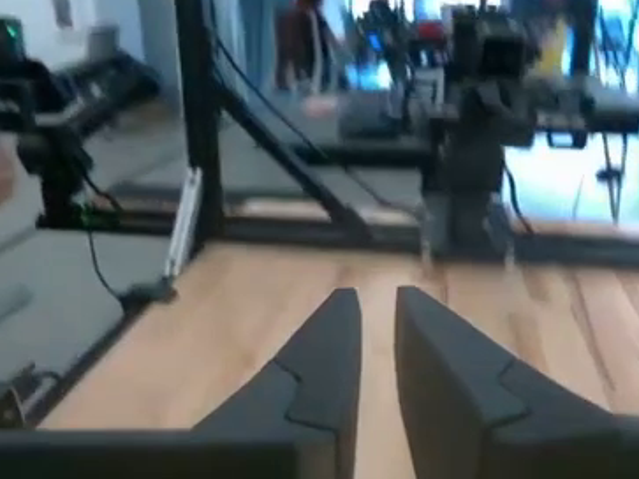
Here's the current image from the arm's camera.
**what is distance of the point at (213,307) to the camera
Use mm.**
The camera is 654 mm from the point at (213,307).

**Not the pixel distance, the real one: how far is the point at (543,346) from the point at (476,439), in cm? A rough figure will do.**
~55 cm

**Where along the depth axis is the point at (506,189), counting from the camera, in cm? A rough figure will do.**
Close to 74 cm.

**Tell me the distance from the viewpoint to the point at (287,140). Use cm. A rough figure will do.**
80 cm.

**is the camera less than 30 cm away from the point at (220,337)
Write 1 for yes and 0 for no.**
0

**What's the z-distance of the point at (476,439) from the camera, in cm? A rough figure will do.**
7 cm from the camera.

